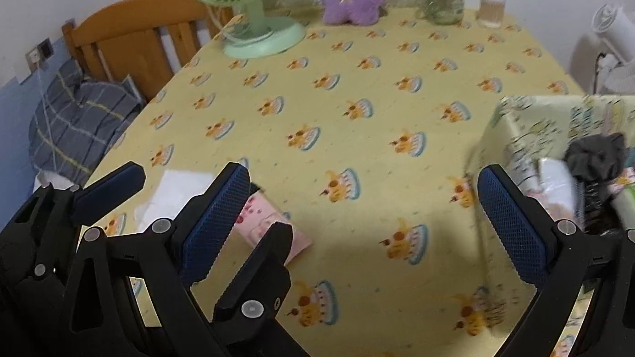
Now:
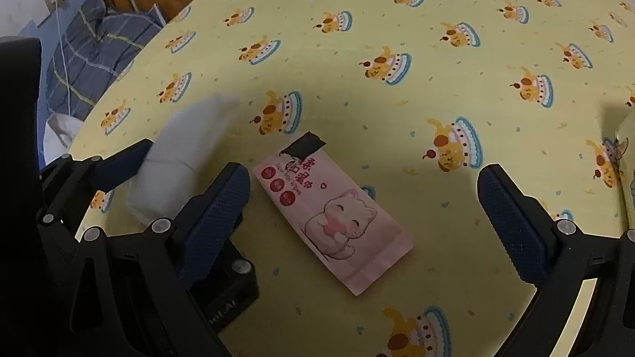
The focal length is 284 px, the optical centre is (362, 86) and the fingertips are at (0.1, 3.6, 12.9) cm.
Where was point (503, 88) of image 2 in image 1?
[383, 146]
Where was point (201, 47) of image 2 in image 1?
[177, 126]
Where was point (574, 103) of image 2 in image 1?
[441, 150]
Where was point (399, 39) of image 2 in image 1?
[314, 117]
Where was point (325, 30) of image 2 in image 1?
[264, 112]
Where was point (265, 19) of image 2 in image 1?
[223, 104]
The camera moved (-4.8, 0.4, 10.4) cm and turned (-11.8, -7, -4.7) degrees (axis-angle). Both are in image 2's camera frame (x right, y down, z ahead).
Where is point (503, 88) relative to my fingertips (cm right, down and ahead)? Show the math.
Same point in image 1: (383, 146)
Lens distortion: too large to triangulate
Depth by eye ~ 18.8 cm
Right of the camera ~ 10.2 cm
Down from the camera ~ 0.1 cm
From the fingertips = (right, down, depth) - fingertips = (10.2, 0.1, 18.8) - (0.1, 3.6, 12.9) = (10.1, -3.5, 5.9) cm
Would the fingertips close on that exact spot? no
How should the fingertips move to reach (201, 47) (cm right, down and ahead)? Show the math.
Same point in image 1: (177, 126)
Lens distortion: too large to triangulate
Depth by eye ~ 25.4 cm
Right of the camera ~ -16.5 cm
Down from the camera ~ -4.0 cm
From the fingertips = (right, down, depth) - fingertips = (-16.5, -4.0, 25.4) - (0.1, 3.6, 12.9) = (-16.6, -7.6, 12.5) cm
Would the fingertips close on that exact spot? no
